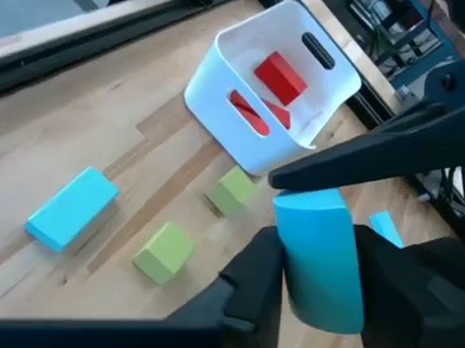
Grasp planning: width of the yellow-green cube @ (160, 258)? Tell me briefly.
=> Maybe 4.0 centimetres.
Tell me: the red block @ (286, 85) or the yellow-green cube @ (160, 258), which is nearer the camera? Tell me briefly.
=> The yellow-green cube is closer.
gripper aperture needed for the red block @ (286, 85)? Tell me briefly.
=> Probably around 3.7 centimetres.
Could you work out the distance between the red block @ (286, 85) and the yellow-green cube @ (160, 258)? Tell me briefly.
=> approx 27.8 centimetres
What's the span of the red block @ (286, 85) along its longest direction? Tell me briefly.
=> Probably 5.8 centimetres.
